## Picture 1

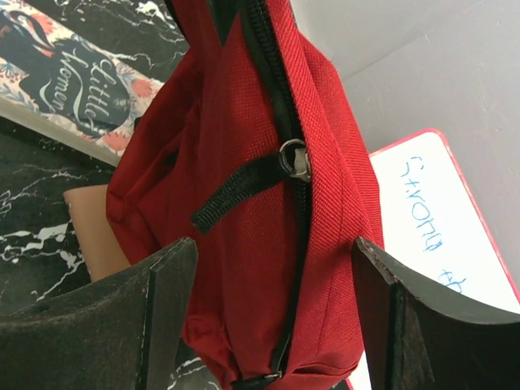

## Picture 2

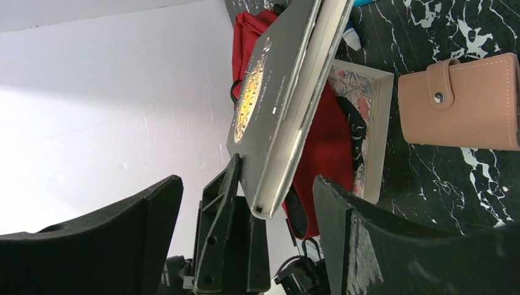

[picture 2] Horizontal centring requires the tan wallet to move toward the left.
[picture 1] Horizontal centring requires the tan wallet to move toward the right.
